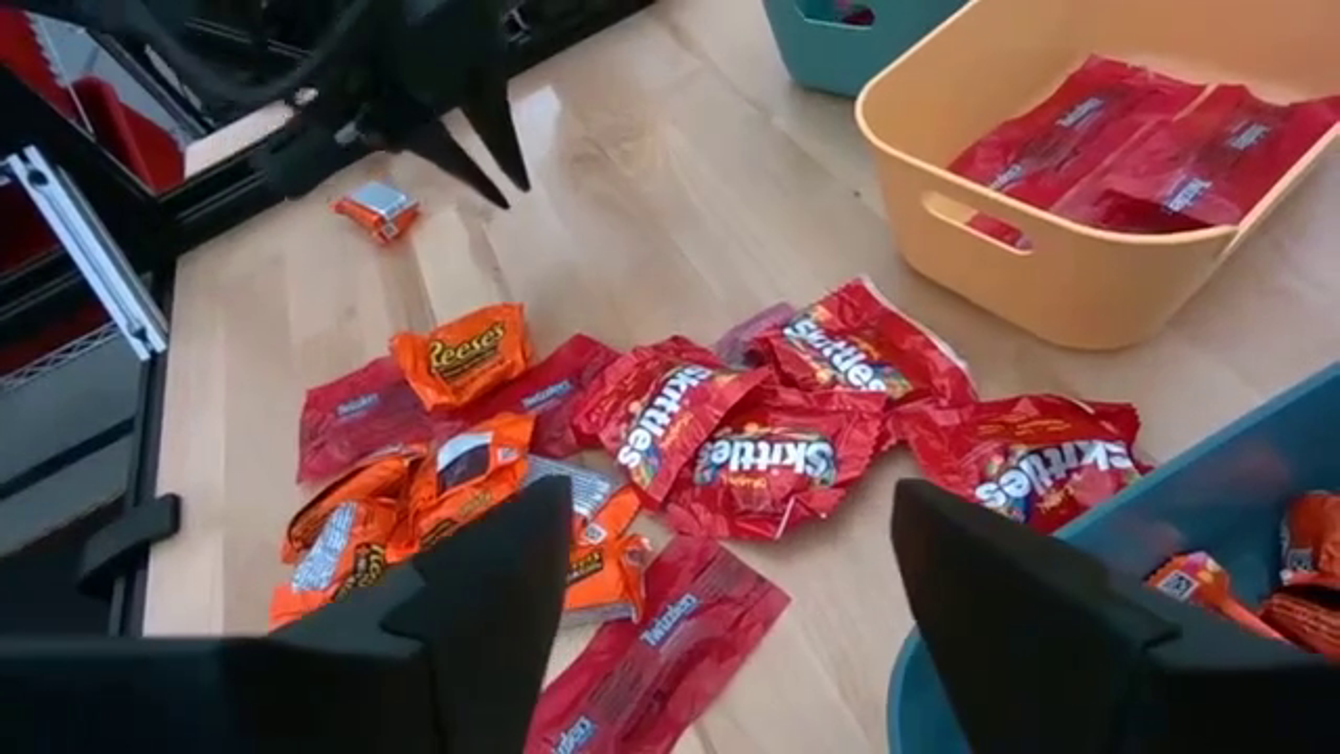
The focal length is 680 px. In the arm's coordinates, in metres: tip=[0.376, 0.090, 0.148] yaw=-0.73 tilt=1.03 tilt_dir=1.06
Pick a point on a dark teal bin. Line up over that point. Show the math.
Dark teal bin: pixel (1207, 503)
Where the gripper would land: (862, 694)
Offset right in the picture ≈ 0.106 m
Offset up in the picture ≈ 0.034 m
Picture right, in the arm's axes = (cos(yaw), sin(yaw)) = (cos(-0.73), sin(-0.73)) = (0.745, -0.667)
Picture up, in the arm's axes = (-sin(yaw), cos(yaw)) = (0.667, 0.745)
Move = offset right · picture right + offset up · picture up = 0.106 · (0.745, -0.667) + 0.034 · (0.667, 0.745) = (0.102, -0.045) m
New position = tip + move = (0.376, 0.090) + (0.102, -0.045) = (0.478, 0.045) m
Distance to move = √(0.102² + (-0.045)²) = 0.111 m
Lined up to begin with (within 0.02 m)? 0.111 ≥ 0.02, so no
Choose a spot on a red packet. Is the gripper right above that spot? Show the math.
Red packet: pixel (635, 690)
Where the gripper would land: (862, 694)
Offset right in the picture ≈ -0.077 m
Offset up in the picture ≈ 0.005 m
Picture right, in the arm's axes = (cos(yaw), sin(yaw)) = (cos(-0.73), sin(-0.73)) = (0.745, -0.667)
Picture up, in the arm's axes = (-sin(yaw), cos(yaw)) = (0.667, 0.745)
Move = offset right · picture right + offset up · picture up = -0.077 · (0.745, -0.667) + 0.005 · (0.667, 0.745) = (-0.054, 0.055) m
New position = tip + move = (0.376, 0.090) + (-0.054, 0.055) = (0.322, 0.145) m
Distance to move = √((-0.054)² + 0.055²) = 0.077 m
Lined up (within 0.02 m)? 0.077 ≥ 0.02, so no
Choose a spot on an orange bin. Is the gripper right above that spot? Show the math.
Orange bin: pixel (1096, 285)
Where the gripper would land: (862, 694)
Offset right in the picture ≈ 0.103 m
Offset up in the picture ≈ 0.114 m
Picture right, in the arm's axes = (cos(yaw), sin(yaw)) = (cos(-0.73), sin(-0.73)) = (0.745, -0.667)
Picture up, in the arm's axes = (-sin(yaw), cos(yaw)) = (0.667, 0.745)
Move = offset right · picture right + offset up · picture up = 0.103 · (0.745, -0.667) + 0.114 · (0.667, 0.745) = (0.153, 0.016) m
New position = tip + move = (0.376, 0.090) + (0.153, 0.016) = (0.529, 0.106) m
Distance to move = √(0.153² + 0.016²) = 0.154 m
Lined up (within 0.02 m)? 0.154 ≥ 0.02, so no
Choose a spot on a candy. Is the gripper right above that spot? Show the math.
Candy: pixel (457, 359)
Where the gripper would land: (862, 694)
Offset right in the picture ≈ -0.174 m
Offset up in the picture ≈ 0.166 m
Picture right, in the arm's axes = (cos(yaw), sin(yaw)) = (cos(-0.73), sin(-0.73)) = (0.745, -0.667)
Picture up, in the arm's axes = (-sin(yaw), cos(yaw)) = (0.667, 0.745)
Move = offset right · picture right + offset up · picture up = -0.174 · (0.745, -0.667) + 0.166 · (0.667, 0.745) = (-0.019, 0.240) m
New position = tip + move = (0.376, 0.090) + (-0.019, 0.240) = (0.357, 0.330) m
Distance to move = √((-0.019)² + 0.240²) = 0.241 m
Lined up (within 0.02 m)? 0.241 ≥ 0.02, so no
